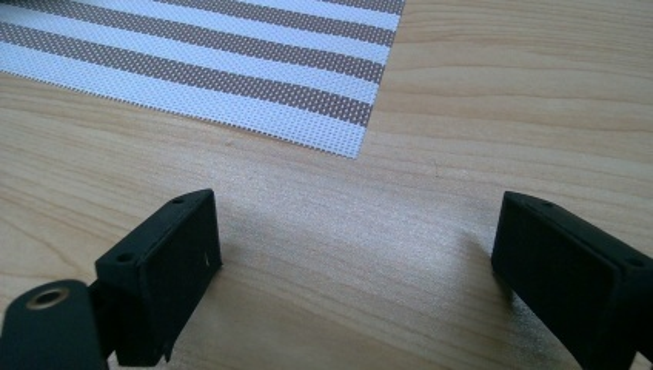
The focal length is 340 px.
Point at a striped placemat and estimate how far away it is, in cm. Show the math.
Pixel: (264, 65)
Edges: (30, 78), (379, 78)
Apparent size = 379 - 30 = 349 px
Actual size ~ 14.4 cm
Depth = focal length * actual size / apparent size = 340 * 14.4 / 349 = 14.0 cm
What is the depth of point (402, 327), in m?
0.092
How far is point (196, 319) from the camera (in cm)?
9.2
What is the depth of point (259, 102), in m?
0.130
